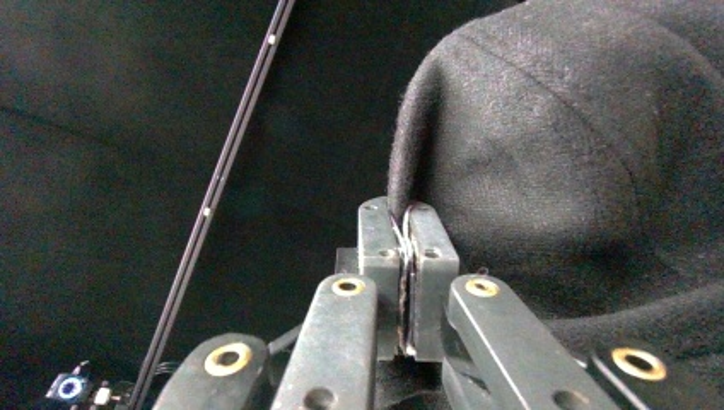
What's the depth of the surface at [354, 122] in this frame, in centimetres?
Depth: 117.2 centimetres.
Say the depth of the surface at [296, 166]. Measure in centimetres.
Roughly 115.7 centimetres from the viewpoint.
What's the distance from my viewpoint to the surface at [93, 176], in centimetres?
Roughly 101.1 centimetres from the viewpoint.
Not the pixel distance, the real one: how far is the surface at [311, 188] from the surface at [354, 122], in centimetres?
They're about 25.0 centimetres apart.
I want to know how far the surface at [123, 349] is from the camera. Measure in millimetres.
1156 millimetres.
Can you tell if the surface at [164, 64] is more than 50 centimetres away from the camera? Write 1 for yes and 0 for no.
1
